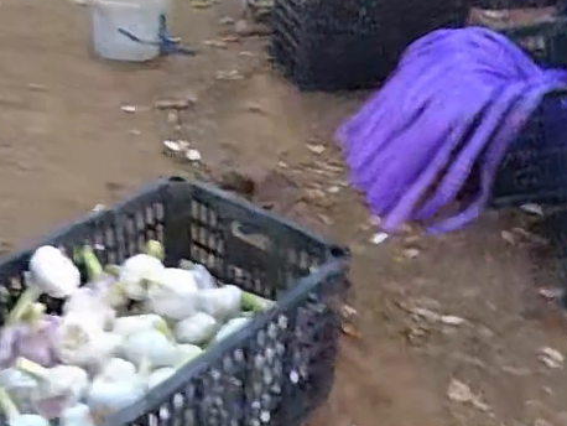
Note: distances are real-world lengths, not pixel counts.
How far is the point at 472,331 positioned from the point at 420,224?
284 mm

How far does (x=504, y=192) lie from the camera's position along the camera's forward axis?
1298 millimetres

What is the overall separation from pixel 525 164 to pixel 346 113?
49.7 cm

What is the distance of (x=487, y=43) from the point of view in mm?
1354

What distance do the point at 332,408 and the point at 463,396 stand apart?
0.181 meters

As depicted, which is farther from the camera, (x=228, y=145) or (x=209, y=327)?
(x=228, y=145)

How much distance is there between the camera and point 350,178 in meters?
1.422

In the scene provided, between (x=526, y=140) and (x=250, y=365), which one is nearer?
(x=250, y=365)

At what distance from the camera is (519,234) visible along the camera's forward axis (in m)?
1.258

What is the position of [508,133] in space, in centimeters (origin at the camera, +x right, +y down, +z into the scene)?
(38.8, -13.9, 127.9)

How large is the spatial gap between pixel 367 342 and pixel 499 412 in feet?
0.668

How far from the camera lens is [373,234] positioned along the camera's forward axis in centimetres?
129.2

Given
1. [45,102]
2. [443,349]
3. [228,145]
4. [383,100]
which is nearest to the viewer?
[443,349]

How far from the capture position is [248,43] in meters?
2.413

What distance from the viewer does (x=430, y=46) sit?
1.458 metres

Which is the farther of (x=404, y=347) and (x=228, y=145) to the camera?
(x=228, y=145)

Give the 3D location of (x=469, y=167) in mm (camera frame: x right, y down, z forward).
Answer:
(331, -80, 1307)

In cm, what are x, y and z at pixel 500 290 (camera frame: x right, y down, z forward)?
(33.8, 12.2, 114.5)

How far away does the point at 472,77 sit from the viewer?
4.308 ft

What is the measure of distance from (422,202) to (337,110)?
45.2 centimetres

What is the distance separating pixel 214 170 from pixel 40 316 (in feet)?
2.494

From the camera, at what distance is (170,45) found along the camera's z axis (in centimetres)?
214.5

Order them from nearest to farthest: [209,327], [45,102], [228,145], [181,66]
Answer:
[209,327], [228,145], [45,102], [181,66]
